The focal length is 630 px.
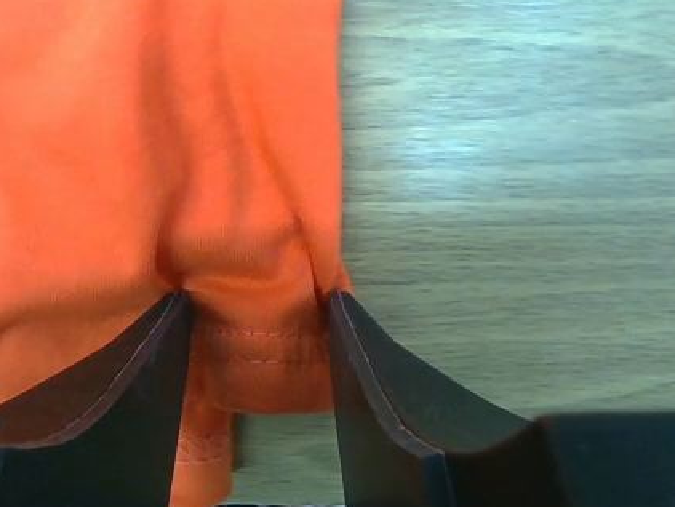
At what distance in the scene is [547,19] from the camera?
5.35 inches

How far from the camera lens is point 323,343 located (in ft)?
0.513

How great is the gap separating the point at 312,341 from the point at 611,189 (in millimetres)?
78

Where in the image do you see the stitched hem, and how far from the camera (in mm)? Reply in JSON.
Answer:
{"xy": [247, 336], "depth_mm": 154}

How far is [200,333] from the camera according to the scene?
154 mm

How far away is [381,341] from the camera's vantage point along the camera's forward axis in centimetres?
11.3

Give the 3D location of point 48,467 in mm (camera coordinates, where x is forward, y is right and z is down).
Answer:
(62, -29, 22)

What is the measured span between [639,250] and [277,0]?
0.101 meters

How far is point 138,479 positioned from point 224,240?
5.8 centimetres

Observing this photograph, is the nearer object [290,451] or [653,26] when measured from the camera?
[653,26]

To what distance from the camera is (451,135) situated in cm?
14.3

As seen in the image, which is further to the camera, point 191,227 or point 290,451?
point 290,451

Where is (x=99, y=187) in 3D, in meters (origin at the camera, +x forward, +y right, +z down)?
(0.136, -0.053, -0.015)

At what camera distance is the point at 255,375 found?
15.8 centimetres

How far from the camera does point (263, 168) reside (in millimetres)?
140

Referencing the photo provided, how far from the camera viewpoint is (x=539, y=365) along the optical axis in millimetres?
162

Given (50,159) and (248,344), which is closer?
(50,159)

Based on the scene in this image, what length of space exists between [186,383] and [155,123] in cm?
6.5
